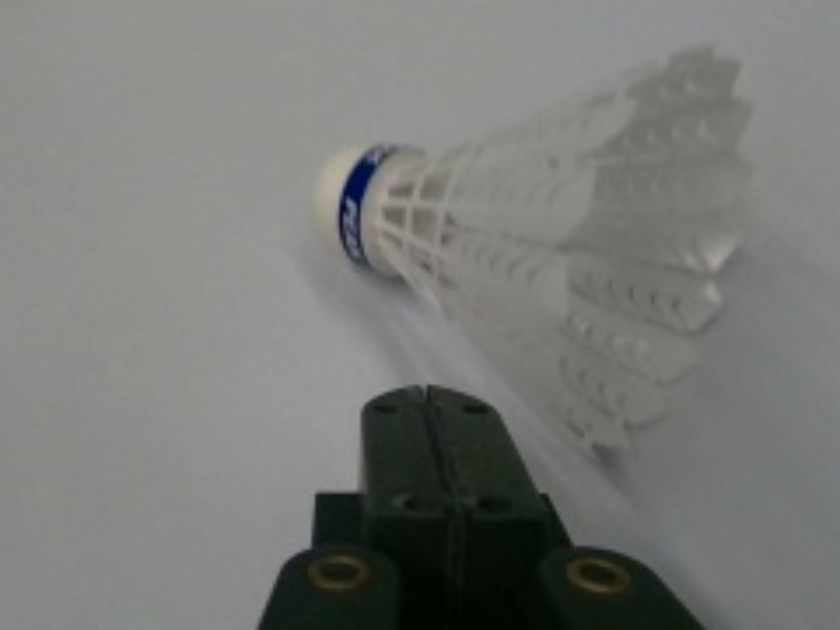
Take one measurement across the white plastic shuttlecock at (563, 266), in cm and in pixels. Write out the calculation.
True size: about 5.9 cm
Edge pixels: (522, 124), (616, 447)
Size in pixels = sqrt((616 - 522)^2 + (447 - 124)^2) = 336 px
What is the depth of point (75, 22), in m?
0.234
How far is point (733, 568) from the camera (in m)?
0.125
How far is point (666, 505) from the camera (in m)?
0.132
